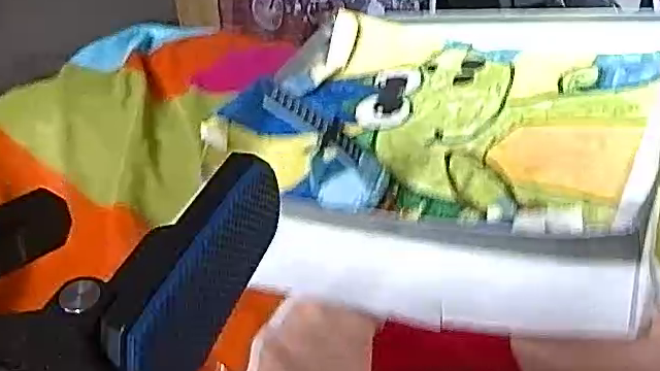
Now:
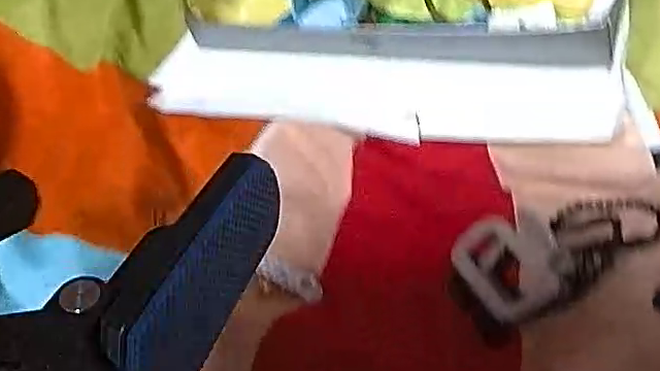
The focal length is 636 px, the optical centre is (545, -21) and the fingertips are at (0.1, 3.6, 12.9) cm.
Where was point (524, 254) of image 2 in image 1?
out of view
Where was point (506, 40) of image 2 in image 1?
[532, 242]
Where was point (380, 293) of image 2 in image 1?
out of view
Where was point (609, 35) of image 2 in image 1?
[639, 236]
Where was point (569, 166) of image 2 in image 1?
[593, 362]
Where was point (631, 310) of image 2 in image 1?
out of view
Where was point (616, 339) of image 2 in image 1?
out of view
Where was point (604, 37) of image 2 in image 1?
[633, 240]
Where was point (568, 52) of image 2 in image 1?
[596, 253]
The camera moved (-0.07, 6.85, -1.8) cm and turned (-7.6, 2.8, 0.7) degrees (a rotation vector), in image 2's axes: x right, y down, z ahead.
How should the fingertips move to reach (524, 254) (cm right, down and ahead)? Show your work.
Same point in image 1: out of view, so can't triangulate
Depth by eye ~ 29.9 cm
Right of the camera ~ -1.0 cm
Down from the camera ~ 13.9 cm
From the fingertips = (right, down, depth) - fingertips = (-1.0, 13.9, 29.9) - (0.1, 3.6, 12.9) = (-1.1, 10.3, 17.0) cm
Would closing now pinch that exact spot? no
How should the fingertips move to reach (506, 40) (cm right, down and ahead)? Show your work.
Same point in image 1: (532, 242)
Lens distortion: too large to triangulate
Depth by eye ~ 39.0 cm
Right of the camera = (x - centre x) * depth / focal length = (506 - 545) * 39.0 / 636 = -2.4 cm
Down from the camera = (y - centre y) * depth / focal length = (40 - (-21)) * 39.0 / 636 = 3.7 cm
From the fingertips = (right, down, depth) - fingertips = (-2.4, 3.7, 39.0) - (0.1, 3.6, 12.9) = (-2.5, 0.1, 26.1) cm
Would closing now pinch that exact spot? no
